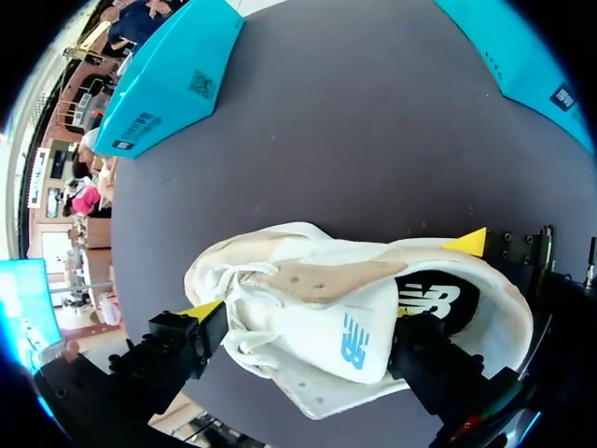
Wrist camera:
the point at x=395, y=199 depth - 158 mm
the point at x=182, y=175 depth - 271 mm
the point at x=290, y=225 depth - 183 mm
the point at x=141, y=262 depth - 345 mm
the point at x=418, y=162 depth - 147 mm
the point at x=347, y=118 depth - 172 mm
